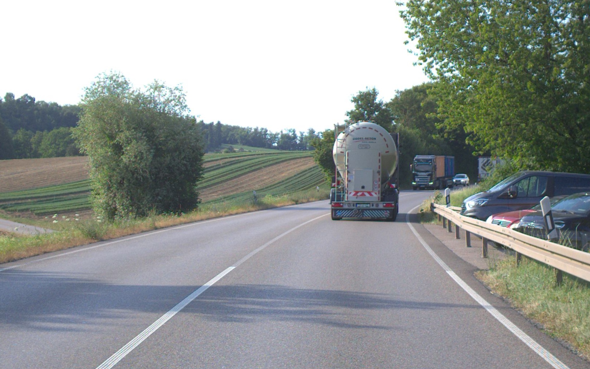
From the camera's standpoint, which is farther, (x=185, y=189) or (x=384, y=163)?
(x=185, y=189)

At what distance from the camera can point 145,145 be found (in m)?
68.1

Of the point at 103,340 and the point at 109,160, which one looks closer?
the point at 103,340

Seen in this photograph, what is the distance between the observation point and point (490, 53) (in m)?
43.5

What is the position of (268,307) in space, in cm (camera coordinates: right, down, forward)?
(-31, 146, 1497)

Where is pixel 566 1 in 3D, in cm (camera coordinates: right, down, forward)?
(859, -574, 3950)

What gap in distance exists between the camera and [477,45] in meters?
46.2

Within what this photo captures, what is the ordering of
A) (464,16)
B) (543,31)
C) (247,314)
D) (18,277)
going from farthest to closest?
1. (464,16)
2. (543,31)
3. (18,277)
4. (247,314)

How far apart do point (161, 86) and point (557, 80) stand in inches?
1355

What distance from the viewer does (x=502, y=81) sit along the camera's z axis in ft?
143

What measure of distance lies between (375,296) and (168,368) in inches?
266

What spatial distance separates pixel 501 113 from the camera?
4233cm

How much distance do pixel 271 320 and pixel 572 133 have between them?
104ft

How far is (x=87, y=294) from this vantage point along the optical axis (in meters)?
16.5

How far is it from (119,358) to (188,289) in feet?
22.3

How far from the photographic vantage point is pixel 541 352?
11.3m

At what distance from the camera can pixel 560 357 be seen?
36.2 ft

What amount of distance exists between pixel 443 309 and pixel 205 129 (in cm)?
5626

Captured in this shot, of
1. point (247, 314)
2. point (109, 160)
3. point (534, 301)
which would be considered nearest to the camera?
point (247, 314)

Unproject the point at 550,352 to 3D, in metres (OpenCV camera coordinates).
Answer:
(2.33, 1.52, 11.38)

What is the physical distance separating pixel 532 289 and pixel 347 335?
4674 millimetres

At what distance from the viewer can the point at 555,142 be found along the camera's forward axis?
1716 inches
